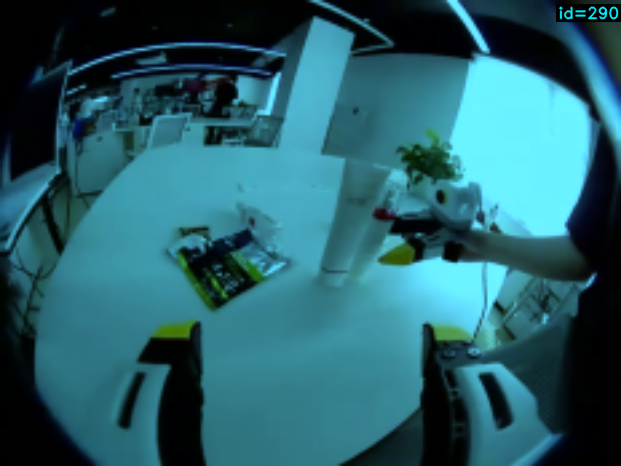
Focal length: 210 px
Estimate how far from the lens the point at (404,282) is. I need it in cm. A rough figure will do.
~35 centimetres
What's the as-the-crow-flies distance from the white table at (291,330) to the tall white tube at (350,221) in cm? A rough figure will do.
~15 centimetres
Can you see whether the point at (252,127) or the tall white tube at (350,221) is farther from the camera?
The point at (252,127)
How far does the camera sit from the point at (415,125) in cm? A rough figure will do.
~230 centimetres
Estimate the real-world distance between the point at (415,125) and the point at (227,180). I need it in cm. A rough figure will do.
~274 centimetres
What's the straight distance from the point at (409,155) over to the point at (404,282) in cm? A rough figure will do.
~82 centimetres
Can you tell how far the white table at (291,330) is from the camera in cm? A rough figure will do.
~23 centimetres
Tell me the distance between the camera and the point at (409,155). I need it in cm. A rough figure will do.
~92 centimetres
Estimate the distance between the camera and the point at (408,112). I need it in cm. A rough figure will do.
~235 centimetres
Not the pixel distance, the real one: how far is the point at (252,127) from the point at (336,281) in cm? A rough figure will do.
~223 centimetres
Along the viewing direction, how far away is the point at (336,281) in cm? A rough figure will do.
~30 centimetres
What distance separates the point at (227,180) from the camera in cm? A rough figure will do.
~55 centimetres
